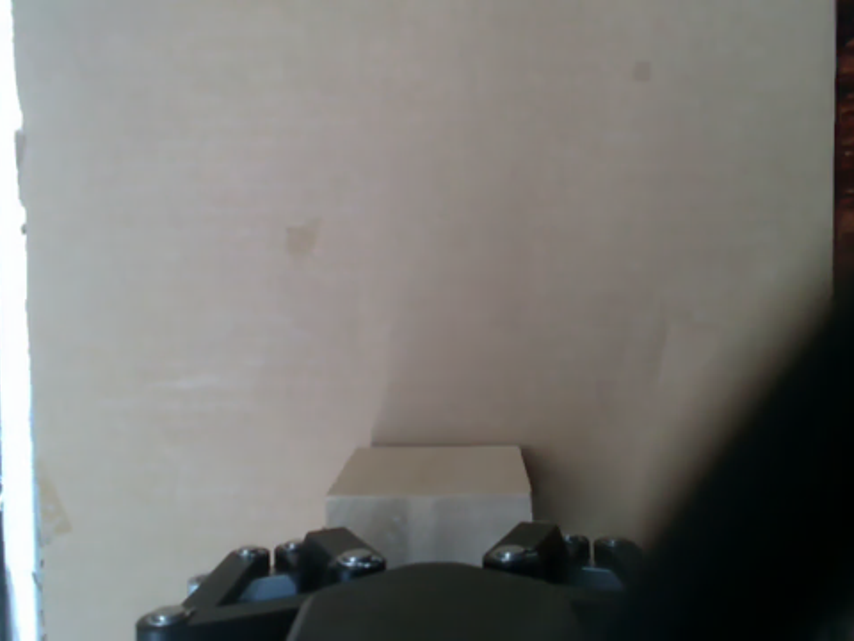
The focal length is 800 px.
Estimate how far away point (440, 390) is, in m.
0.290
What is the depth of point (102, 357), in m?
0.299
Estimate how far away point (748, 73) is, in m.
0.279
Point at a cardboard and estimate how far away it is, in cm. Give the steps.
Location: (426, 221)
Endpoints: (31, 319), (792, 319)
Span in pixels = 792 - 31 = 761 px
Real span ≈ 27.6 cm
Depth = focal length × real span / span in pixels = 800 × 27.6 / 761 = 29.0 cm
